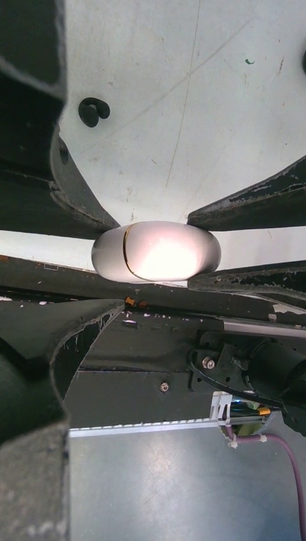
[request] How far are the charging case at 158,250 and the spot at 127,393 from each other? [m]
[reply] 0.231
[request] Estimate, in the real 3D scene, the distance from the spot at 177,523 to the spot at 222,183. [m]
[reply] 0.405
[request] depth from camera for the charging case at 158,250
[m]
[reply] 0.097
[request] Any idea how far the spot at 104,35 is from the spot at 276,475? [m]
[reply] 0.568
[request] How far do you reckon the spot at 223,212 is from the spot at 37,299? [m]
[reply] 0.196
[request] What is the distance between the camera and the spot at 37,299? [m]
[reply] 0.244
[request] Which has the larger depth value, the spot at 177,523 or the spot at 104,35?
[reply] spot at 177,523
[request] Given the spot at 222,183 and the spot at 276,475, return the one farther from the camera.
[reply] spot at 276,475
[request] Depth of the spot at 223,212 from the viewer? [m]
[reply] 0.102
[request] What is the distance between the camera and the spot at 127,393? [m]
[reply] 0.284
